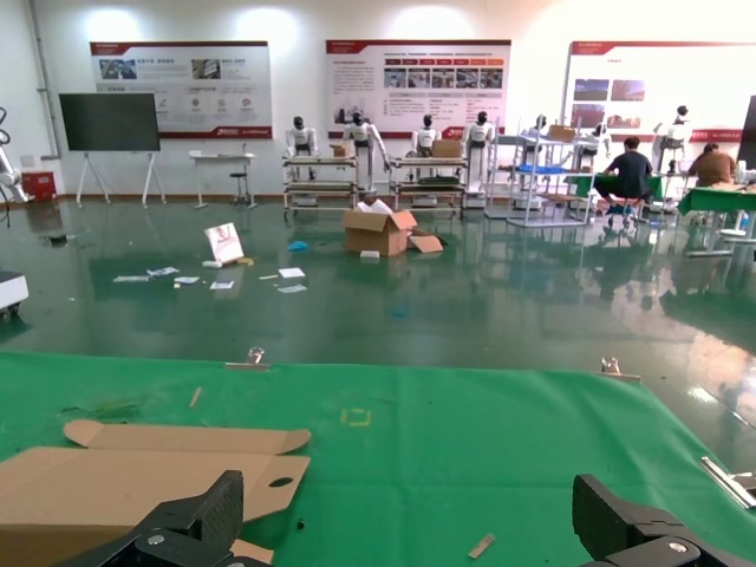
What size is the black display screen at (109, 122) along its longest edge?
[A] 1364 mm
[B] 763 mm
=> A
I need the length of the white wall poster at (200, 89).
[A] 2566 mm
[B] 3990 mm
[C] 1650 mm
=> A
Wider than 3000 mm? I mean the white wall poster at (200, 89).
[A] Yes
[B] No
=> B
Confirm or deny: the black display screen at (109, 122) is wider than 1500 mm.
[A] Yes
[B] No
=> B
